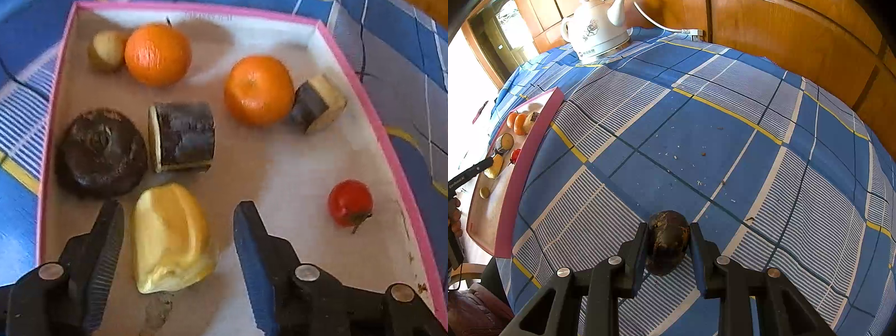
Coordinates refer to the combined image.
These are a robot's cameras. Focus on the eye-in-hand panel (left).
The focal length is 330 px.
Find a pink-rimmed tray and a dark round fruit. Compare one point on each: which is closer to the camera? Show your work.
Pink-rimmed tray: at (286, 177), depth ≈ 17.9 cm
Dark round fruit: at (102, 152), depth ≈ 14.7 cm
Depths: 14.7 < 17.9
Answer: dark round fruit
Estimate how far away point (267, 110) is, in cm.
17.7
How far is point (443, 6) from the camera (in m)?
0.402
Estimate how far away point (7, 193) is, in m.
0.152
